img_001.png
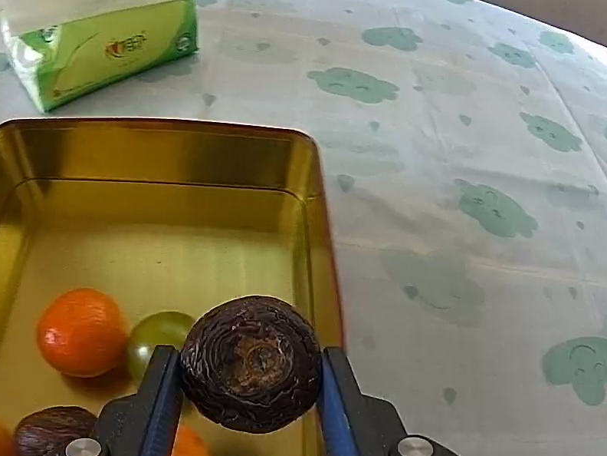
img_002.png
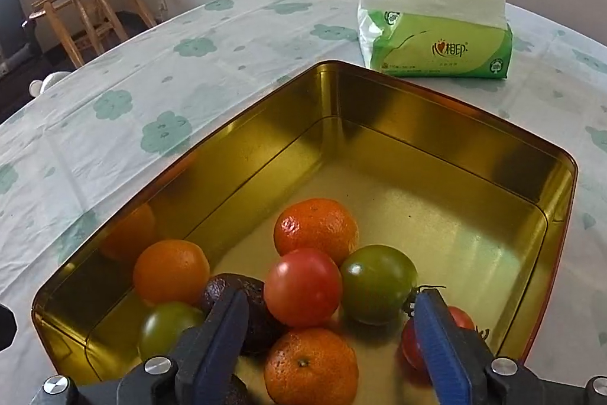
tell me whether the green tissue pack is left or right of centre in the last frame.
Right
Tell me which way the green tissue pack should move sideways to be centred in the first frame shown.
Right
